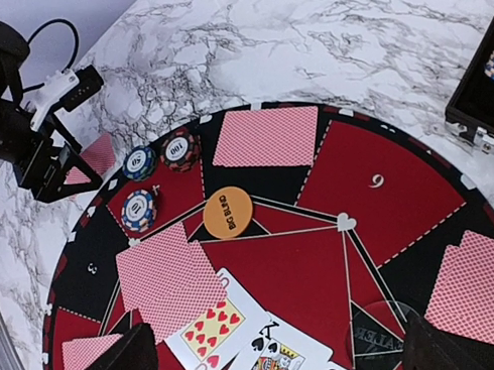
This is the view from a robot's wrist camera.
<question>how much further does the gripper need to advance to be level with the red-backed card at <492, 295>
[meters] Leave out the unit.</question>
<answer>0.085</answer>
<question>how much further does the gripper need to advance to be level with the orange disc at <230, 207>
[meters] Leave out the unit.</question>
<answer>0.200</answer>
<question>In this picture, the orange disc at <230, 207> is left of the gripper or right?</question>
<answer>left</answer>
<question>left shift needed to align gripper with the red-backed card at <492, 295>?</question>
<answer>Nope.</answer>
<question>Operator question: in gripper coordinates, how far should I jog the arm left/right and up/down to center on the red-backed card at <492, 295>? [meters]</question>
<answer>0.157 right, 0.089 down</answer>
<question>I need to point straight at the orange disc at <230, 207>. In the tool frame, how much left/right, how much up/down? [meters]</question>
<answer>0.042 left, 0.080 down</answer>
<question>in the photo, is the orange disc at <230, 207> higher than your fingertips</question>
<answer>Yep.</answer>
